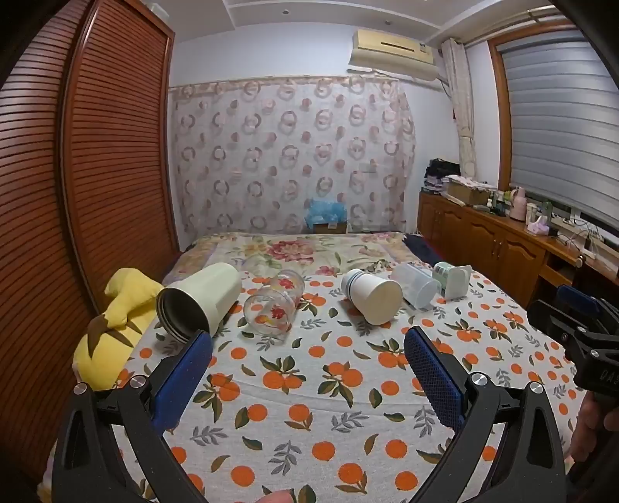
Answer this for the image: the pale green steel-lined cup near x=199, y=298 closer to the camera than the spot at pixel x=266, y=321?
Yes
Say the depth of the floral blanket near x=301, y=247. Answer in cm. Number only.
138.5
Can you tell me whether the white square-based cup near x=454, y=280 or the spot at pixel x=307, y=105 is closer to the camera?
white square-based cup near x=454, y=280
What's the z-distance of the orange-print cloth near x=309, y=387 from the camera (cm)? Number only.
23.9
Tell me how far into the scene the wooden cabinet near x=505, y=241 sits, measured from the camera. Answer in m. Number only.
1.131
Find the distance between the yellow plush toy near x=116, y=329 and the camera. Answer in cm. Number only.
40.0
